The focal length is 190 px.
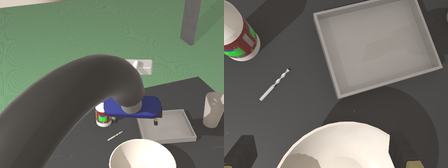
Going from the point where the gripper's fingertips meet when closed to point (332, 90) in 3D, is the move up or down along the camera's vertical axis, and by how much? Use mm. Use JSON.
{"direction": "up", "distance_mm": 35}

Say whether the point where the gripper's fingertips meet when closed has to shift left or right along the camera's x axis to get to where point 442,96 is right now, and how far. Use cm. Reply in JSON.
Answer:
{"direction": "right", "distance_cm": 18.0}

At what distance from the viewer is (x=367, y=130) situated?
0.23 m

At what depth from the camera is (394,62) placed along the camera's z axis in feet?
0.97

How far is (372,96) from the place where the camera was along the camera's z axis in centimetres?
28.8

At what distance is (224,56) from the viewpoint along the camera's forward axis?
278 mm

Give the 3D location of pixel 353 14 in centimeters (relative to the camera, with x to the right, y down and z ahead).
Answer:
(2.8, -11.4, 30.4)

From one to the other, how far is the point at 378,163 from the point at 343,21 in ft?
0.72

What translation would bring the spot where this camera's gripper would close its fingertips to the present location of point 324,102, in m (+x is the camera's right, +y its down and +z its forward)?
(-0.008, -0.017, 0.143)

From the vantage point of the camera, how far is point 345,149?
0.27 meters

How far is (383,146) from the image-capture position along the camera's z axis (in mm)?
243

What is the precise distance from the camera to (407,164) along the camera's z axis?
108 mm

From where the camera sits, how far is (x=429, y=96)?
296 millimetres

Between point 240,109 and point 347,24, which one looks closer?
point 240,109

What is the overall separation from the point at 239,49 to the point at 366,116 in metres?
0.20

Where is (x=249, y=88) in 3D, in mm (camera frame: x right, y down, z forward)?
(-127, 7, 274)

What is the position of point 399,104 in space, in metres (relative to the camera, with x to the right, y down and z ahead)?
(0.099, 0.032, 0.290)

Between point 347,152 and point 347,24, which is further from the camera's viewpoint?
point 347,24

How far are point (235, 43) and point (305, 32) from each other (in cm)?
10.7

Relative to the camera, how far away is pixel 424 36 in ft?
0.98

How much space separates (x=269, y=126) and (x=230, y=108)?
6.2 centimetres

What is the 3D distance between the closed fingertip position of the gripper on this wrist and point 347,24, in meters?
0.22

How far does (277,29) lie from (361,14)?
0.14 m

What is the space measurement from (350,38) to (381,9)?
0.07 m
